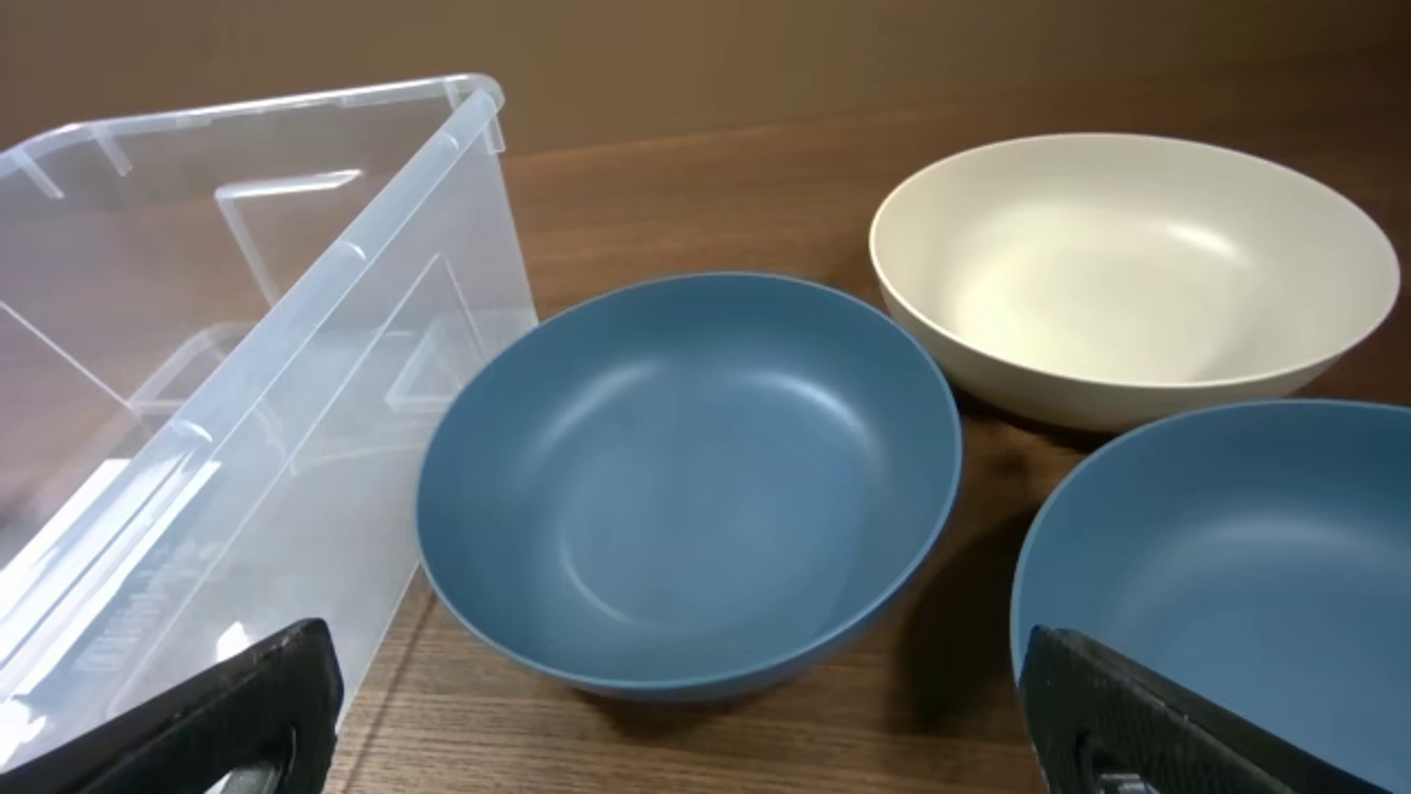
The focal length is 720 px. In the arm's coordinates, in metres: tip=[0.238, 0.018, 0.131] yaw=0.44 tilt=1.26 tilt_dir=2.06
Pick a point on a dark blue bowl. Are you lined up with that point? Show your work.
Dark blue bowl: pixel (688, 473)
Where the gripper would land if lowered straight down: below the picture
Gap right in the picture ≈ -0.027 m
Gap up in the picture ≈ 0.161 m
Picture right, in the arm's axes = (cos(yaw), sin(yaw)) = (cos(0.44), sin(0.44)) = (0.905, 0.426)
Picture up, in the arm's axes = (-sin(yaw), cos(yaw)) = (-0.426, 0.905)
Move = gap right × picture right + gap up × picture up = -0.027 × (0.905, 0.426) + 0.161 × (-0.426, 0.905) = (-0.093, 0.134) m
Target = tip + move = (0.238, 0.018) + (-0.093, 0.134) = (0.145, 0.152) m
Length of the move = √((-0.093)² + 0.134²) = 0.163 m
Lined up (within 0.02 m)? 0.163 ≥ 0.02, so no
